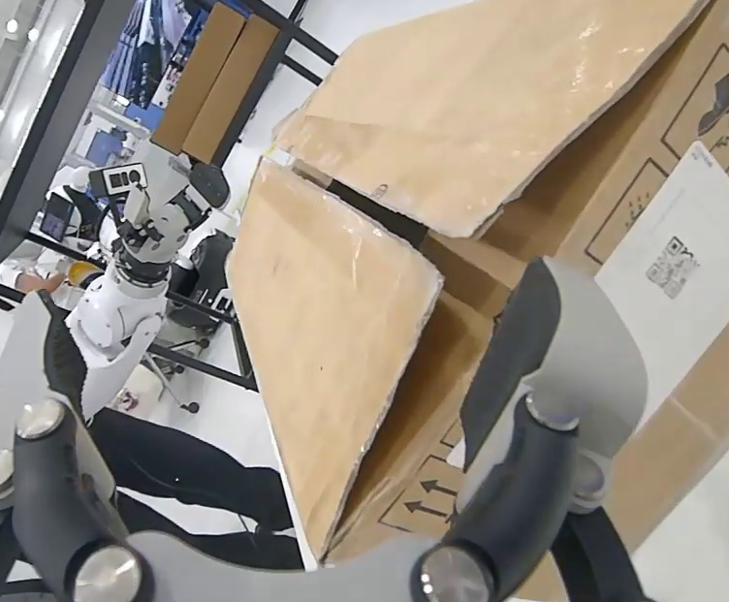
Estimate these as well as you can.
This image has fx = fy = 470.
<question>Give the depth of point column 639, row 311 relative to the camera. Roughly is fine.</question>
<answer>Estimated at 171 mm.</answer>
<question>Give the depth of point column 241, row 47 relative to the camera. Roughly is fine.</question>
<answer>Estimated at 841 mm.</answer>
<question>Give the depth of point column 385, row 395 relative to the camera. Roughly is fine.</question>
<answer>Estimated at 163 mm.</answer>
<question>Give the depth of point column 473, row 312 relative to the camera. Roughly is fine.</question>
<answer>Estimated at 170 mm.</answer>
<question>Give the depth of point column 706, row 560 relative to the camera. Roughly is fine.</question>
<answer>Estimated at 229 mm.</answer>
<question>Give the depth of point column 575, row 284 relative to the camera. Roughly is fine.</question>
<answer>Estimated at 94 mm.</answer>
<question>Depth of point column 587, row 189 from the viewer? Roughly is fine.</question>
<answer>Around 145 mm.</answer>
